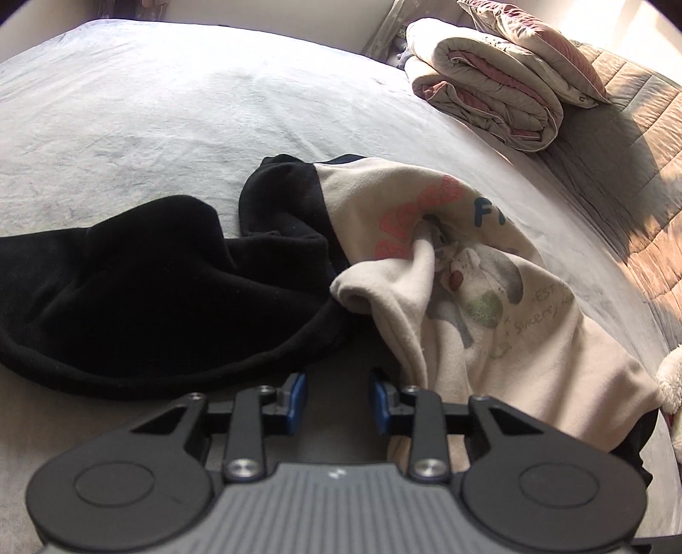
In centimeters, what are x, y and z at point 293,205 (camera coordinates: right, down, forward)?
(-3.2, -7.0, 22.8)

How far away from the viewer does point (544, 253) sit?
399 millimetres

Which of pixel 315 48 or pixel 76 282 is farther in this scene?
pixel 315 48

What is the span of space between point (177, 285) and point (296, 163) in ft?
0.50

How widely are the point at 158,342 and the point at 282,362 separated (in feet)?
0.21

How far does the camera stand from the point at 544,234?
1.462 ft

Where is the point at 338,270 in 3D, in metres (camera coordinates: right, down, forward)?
(0.001, -0.020, 0.211)

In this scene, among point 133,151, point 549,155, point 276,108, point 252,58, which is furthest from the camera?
point 549,155

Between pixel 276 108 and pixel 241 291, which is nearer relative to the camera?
pixel 241 291

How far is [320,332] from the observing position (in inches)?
6.61

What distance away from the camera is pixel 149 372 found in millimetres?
131

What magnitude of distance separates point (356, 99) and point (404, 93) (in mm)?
305

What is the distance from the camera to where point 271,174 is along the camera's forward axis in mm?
234

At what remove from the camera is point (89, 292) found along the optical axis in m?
0.13

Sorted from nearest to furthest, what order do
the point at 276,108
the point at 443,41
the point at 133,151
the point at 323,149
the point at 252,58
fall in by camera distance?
the point at 133,151 → the point at 323,149 → the point at 276,108 → the point at 252,58 → the point at 443,41

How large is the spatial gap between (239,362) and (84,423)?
0.09 metres

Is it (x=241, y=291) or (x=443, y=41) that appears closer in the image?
(x=241, y=291)

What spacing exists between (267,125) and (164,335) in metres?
0.30

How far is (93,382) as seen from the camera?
0.377 ft

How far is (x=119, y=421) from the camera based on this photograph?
0.12 m

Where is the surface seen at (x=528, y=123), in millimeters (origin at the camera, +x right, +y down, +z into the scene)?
(620, -571, 772)

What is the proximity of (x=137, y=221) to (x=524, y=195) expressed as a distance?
25.08 inches

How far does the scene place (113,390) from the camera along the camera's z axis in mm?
120
